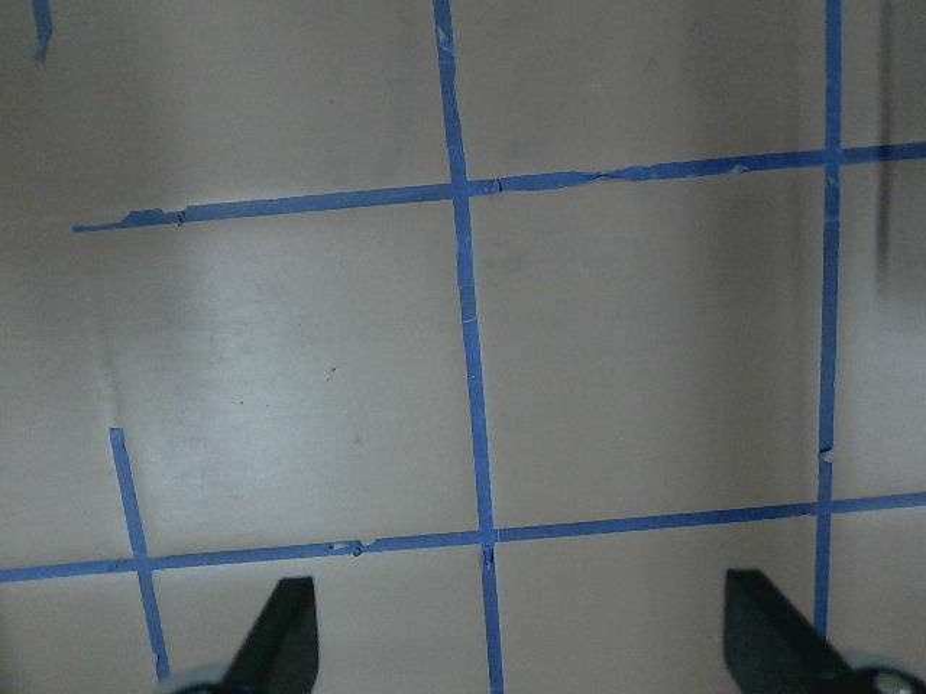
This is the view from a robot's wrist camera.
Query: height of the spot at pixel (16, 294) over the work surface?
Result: 0 inches.
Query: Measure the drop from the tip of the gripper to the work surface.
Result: 12 inches.
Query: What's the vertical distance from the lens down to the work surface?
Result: 17 inches.
